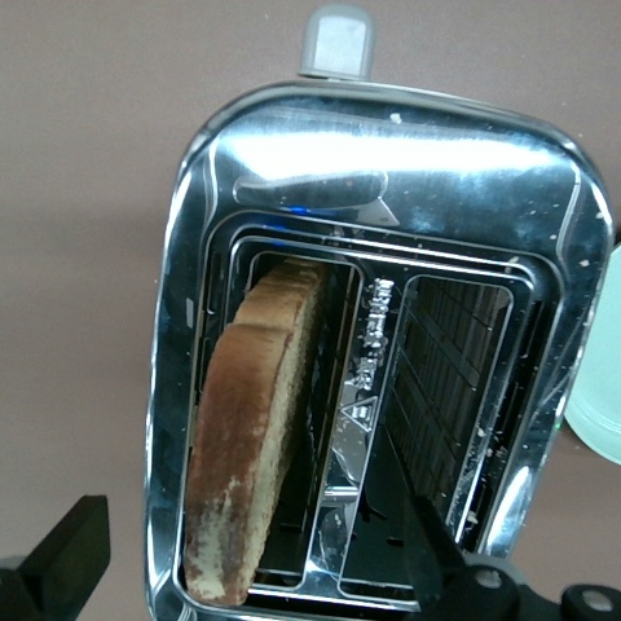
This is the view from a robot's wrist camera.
Taking the camera as the origin, where is the toaster? Express it as x, y, z in metres along x forward, y left, z up. Answer: 0.159, -0.052, 0.032
